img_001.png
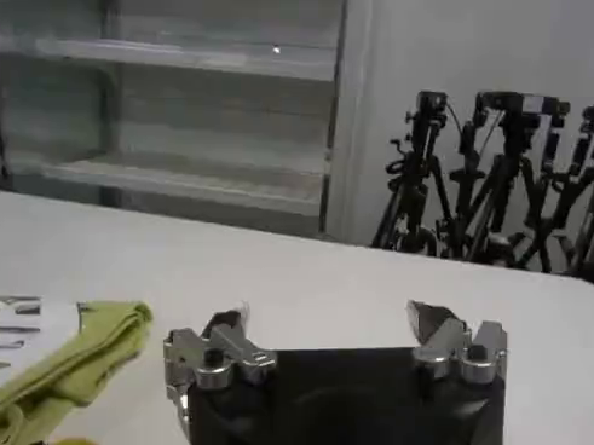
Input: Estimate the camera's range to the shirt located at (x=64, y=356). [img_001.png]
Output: It's roughly 0.34 m from the lens.
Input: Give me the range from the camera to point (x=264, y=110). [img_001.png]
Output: It's about 1.46 m away.
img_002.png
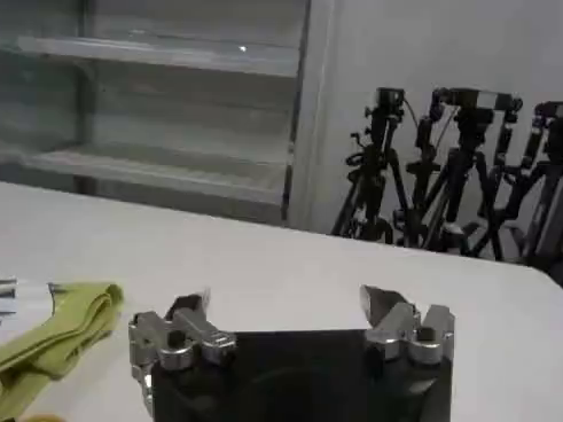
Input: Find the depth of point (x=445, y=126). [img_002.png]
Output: Approximately 1.38 m.
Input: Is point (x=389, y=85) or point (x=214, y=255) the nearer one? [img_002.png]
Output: Pretty sure it's point (x=214, y=255).
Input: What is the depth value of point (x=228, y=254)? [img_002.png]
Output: It's about 0.55 m away.
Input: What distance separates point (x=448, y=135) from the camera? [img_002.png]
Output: 1.41 m.
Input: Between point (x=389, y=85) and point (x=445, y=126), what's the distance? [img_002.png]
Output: ~0.29 m
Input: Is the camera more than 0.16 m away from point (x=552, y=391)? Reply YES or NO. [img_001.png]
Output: YES
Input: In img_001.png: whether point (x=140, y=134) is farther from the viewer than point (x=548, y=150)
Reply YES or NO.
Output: YES
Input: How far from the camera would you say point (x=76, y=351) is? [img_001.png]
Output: The depth is 0.34 m.
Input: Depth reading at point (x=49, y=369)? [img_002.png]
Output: It's 0.30 m away.
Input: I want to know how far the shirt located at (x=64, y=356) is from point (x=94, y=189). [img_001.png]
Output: I'd say 1.40 m.
